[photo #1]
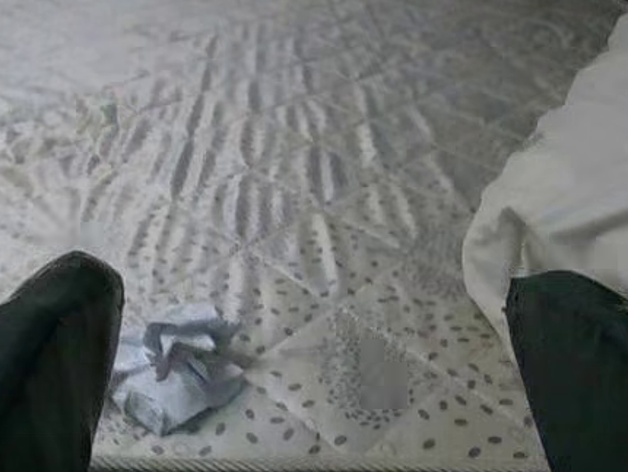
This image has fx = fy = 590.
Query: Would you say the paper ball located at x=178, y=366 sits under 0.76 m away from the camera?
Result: yes
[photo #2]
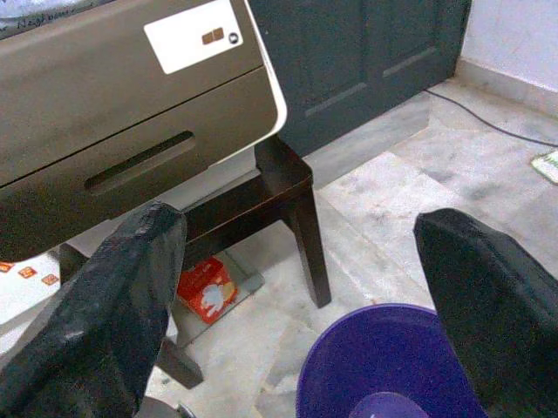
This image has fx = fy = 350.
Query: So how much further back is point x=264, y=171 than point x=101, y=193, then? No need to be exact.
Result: Close to 0.16 m.
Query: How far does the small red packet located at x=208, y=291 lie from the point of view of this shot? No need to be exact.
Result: That's 0.74 m.
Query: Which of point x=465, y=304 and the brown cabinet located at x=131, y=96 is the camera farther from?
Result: My answer is the brown cabinet located at x=131, y=96.
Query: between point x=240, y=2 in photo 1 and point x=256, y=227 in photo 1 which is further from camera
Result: Point x=240, y=2 in photo 1 sits farther back.
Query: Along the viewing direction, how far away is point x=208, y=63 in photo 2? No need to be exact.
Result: Roughly 0.39 m from the viewpoint.
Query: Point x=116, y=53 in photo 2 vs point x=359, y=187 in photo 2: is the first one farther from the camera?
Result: no
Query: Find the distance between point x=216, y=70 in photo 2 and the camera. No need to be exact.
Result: 0.39 m, roughly.
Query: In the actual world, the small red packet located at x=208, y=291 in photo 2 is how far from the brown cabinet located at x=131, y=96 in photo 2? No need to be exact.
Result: About 0.47 m apart.
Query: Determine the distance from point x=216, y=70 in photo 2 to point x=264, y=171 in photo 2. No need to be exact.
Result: I get 0.19 m.
